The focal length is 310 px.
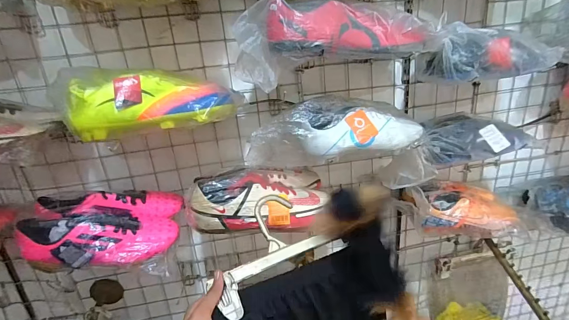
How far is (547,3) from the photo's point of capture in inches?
28.77

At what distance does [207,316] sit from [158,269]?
21.2 cm

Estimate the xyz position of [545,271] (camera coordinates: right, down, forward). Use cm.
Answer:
(88.3, 37.6, 104.3)

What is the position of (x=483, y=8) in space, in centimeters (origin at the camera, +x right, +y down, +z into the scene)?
(45.6, -34.8, 70.6)

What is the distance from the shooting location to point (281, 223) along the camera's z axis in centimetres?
55.2

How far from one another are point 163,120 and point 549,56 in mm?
695

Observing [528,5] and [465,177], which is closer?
[528,5]

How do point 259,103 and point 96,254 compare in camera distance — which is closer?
point 96,254

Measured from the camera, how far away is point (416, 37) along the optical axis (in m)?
0.498

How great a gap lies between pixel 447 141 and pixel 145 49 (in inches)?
24.91

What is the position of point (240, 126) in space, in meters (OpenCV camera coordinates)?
(-0.100, -0.076, 0.691)

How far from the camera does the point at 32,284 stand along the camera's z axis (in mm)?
723

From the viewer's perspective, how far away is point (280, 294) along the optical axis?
1.330 feet

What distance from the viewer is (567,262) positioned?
3.430 ft

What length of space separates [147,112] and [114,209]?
0.762 feet

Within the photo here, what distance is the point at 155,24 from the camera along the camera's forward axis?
1.959 ft

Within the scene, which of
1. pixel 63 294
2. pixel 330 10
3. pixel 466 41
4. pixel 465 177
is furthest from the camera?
pixel 465 177

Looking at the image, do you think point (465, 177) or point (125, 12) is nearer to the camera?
point (125, 12)

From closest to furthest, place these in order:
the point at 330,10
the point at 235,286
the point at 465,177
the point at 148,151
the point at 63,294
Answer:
1. the point at 235,286
2. the point at 330,10
3. the point at 148,151
4. the point at 63,294
5. the point at 465,177

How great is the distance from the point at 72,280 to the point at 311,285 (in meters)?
0.638

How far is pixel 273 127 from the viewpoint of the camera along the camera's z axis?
22.26 inches

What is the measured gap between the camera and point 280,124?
1.849ft

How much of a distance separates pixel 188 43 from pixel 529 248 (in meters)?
1.168
